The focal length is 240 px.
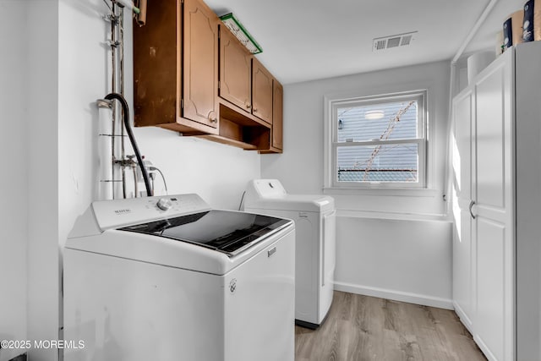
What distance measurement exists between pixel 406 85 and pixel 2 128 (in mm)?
3026

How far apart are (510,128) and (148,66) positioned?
2.07m

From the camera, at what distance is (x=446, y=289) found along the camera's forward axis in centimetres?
227

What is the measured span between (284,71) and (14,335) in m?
2.73

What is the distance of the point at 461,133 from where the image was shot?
201 cm

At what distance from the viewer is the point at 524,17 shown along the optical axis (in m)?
1.46

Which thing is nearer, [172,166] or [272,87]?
[172,166]

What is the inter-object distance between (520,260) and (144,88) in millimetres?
2301

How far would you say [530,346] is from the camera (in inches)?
52.1

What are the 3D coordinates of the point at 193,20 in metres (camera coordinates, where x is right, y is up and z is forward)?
(-0.44, 0.93, 1.42)

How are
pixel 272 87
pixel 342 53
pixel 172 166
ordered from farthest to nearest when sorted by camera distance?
pixel 272 87
pixel 342 53
pixel 172 166

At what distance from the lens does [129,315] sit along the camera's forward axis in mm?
836

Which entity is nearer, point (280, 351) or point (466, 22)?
point (280, 351)

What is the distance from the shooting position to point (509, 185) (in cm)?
137

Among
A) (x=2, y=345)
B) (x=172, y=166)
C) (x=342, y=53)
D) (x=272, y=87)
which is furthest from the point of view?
(x=272, y=87)

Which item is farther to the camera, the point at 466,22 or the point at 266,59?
the point at 266,59

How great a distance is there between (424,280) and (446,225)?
563mm

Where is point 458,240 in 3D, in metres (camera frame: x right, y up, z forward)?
(1.61, -0.51, 2.09)

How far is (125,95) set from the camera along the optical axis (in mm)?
1351

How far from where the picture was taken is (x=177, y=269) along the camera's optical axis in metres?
0.75

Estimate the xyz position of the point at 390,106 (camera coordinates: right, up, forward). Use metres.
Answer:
(1.33, 0.82, 2.69)

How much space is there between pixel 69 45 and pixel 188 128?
64cm

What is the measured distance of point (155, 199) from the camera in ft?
4.08
